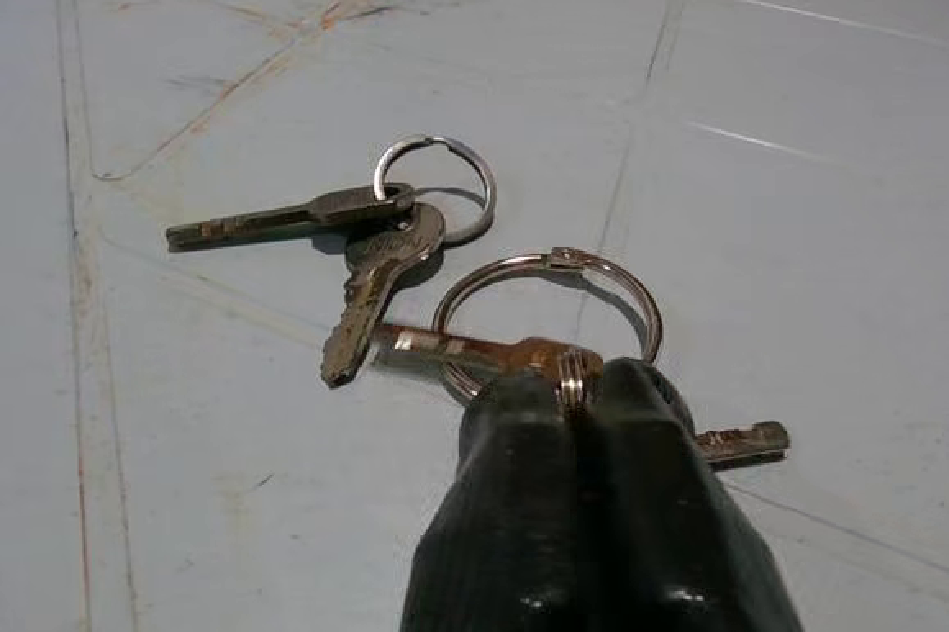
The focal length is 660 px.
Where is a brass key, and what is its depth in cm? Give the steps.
Pixel: (354, 205)
Edge pixels: (168, 239), (412, 196)
Apparent size = sqrt((412 - 168)^2 + (239 - 196)^2) = 248 px
Physical size: about 4.9 cm
Depth = focal length * physical size / apparent size = 660 * 4.9 / 248 = 13.0 cm
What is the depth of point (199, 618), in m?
0.083
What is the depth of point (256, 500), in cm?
9.5
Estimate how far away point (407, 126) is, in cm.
16.8
